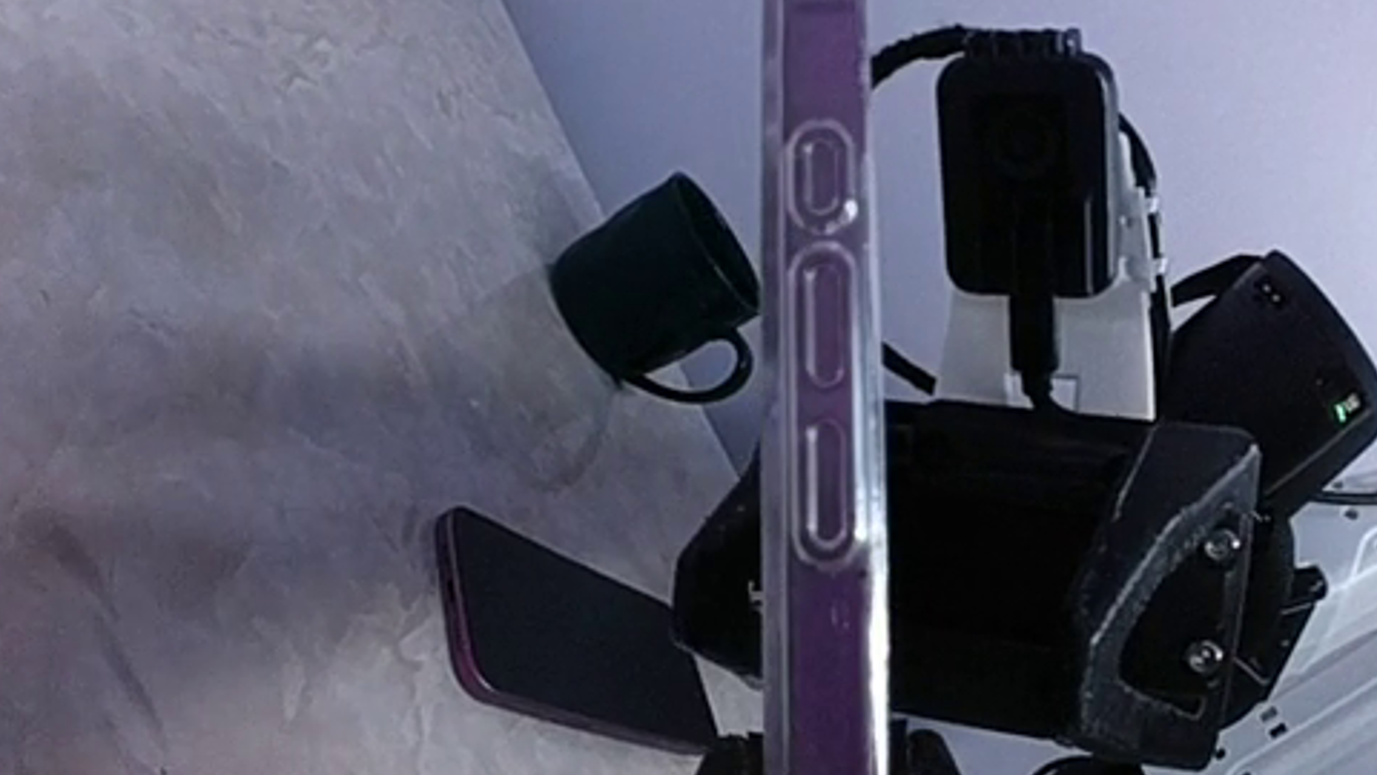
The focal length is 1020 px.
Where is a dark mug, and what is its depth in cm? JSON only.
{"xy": [655, 285], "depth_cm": 51.7}
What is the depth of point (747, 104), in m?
0.755
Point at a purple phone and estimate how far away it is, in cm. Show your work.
Pixel: (821, 443)
Edges: (764, 442), (882, 442)
Size in the image = 882 - 764 = 118 px
Actual size: about 1.0 cm
Distance from the camera = focal length * actual size / size in the image = 1020 * 1.0 / 118 = 8.6 cm
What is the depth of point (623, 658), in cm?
36.2
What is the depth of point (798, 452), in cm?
8.6
